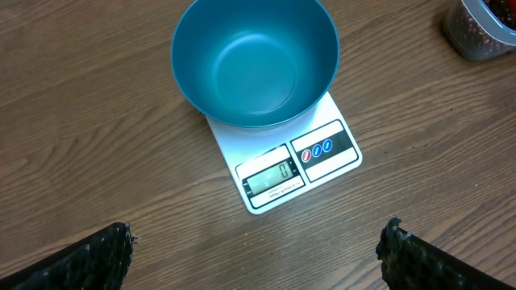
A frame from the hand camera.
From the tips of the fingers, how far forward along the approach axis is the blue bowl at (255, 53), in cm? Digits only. 27
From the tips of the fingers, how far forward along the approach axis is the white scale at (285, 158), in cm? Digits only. 20
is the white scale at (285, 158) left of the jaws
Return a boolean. False
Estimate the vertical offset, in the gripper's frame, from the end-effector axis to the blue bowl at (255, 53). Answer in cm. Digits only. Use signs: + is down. -3
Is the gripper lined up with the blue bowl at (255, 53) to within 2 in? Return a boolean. True
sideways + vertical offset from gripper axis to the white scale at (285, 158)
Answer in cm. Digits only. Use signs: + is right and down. 3, 8
